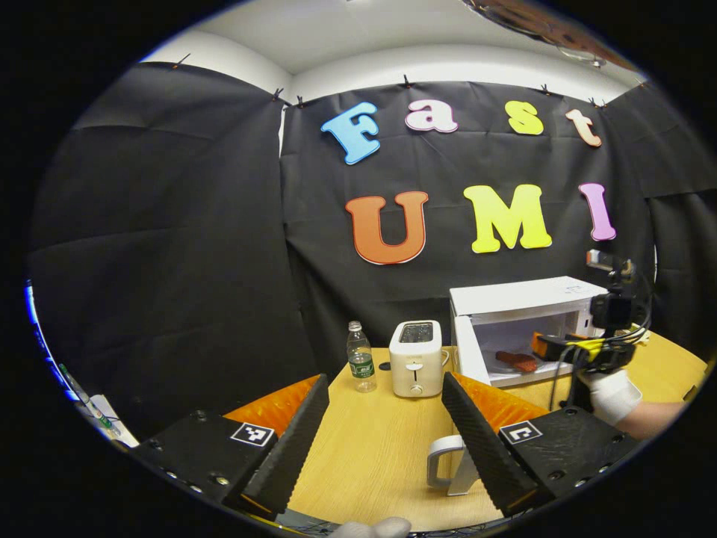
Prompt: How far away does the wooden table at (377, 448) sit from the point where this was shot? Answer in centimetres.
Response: About 32.2 centimetres.

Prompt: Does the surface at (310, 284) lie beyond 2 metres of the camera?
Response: no

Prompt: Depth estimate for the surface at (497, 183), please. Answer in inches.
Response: I'd estimate 29.5 inches.

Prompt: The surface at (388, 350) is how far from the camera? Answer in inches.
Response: It's 30.6 inches away.

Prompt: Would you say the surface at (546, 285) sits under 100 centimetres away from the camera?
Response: yes

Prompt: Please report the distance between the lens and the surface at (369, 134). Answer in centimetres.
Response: Looks like 84.6 centimetres.

